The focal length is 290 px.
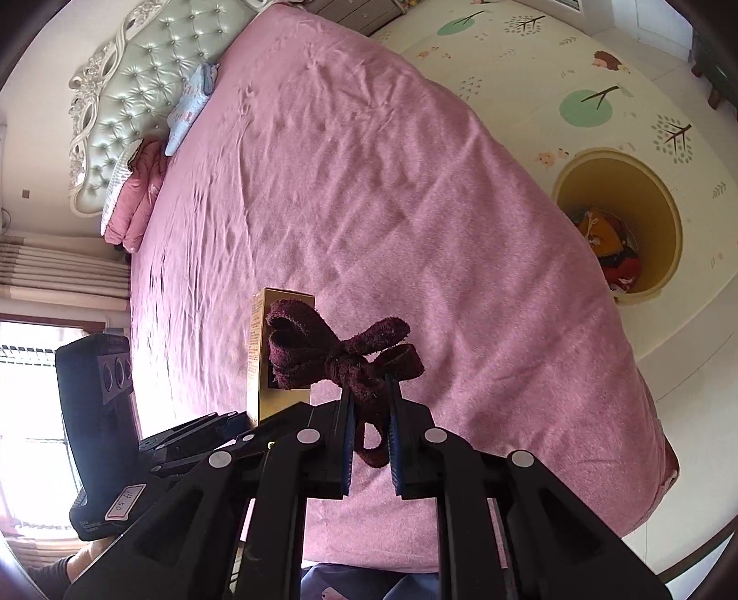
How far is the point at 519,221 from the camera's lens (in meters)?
0.223

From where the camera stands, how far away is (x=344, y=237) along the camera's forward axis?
334 millimetres

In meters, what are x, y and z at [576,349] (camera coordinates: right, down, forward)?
(0.165, 0.038, 0.181)

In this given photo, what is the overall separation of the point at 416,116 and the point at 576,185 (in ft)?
1.303

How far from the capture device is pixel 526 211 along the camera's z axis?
220 mm

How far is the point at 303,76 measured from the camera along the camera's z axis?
1.489ft

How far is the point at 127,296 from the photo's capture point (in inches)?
69.17

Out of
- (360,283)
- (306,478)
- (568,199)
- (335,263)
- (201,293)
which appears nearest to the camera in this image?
(306,478)

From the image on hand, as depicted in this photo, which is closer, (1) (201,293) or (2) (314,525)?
(2) (314,525)

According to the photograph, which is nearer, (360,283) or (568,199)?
(360,283)

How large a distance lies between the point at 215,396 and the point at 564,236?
2.060 ft

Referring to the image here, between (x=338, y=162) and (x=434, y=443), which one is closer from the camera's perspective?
(x=434, y=443)

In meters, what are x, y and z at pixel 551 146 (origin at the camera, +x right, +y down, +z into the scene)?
(0.534, -0.455, 0.623)

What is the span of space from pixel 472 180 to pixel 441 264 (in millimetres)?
91

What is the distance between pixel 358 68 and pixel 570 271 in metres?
0.449

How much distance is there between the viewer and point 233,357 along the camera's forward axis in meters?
0.460

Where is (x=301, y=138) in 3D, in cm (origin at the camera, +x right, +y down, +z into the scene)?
(-11.2, -27.2, 41.7)

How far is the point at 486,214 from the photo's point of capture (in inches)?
9.51

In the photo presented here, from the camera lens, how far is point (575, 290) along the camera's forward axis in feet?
0.623

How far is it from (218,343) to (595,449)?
0.596 metres

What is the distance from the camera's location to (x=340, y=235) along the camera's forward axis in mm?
339

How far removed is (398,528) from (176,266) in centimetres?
87.9

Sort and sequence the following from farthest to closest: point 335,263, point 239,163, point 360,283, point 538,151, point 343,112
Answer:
1. point 538,151
2. point 239,163
3. point 343,112
4. point 335,263
5. point 360,283
